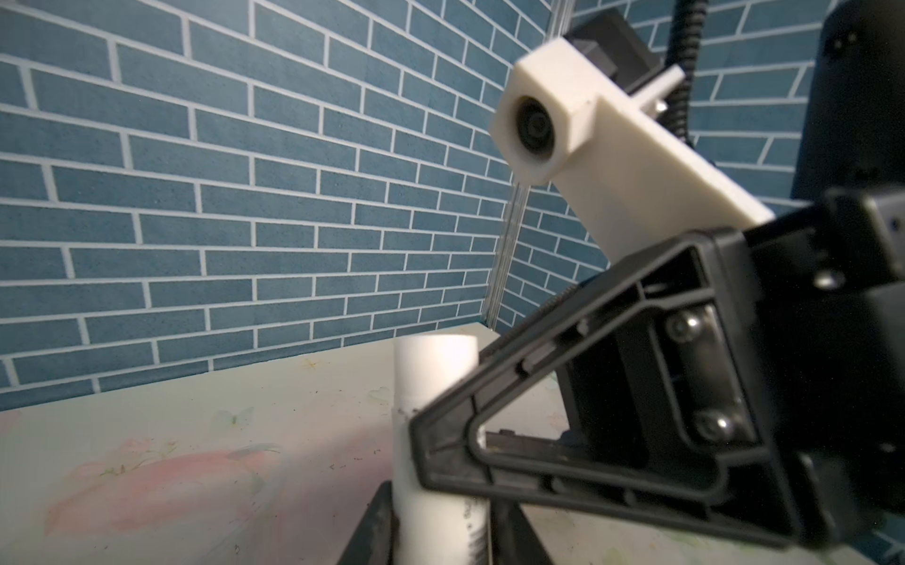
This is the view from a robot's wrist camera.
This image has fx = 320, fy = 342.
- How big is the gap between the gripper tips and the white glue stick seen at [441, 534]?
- The white glue stick seen at [441, 534] is 1.9cm away.
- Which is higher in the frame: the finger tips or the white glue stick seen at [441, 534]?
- In the frame, the finger tips appear higher than the white glue stick seen at [441, 534].
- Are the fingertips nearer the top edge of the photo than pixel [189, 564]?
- Yes.
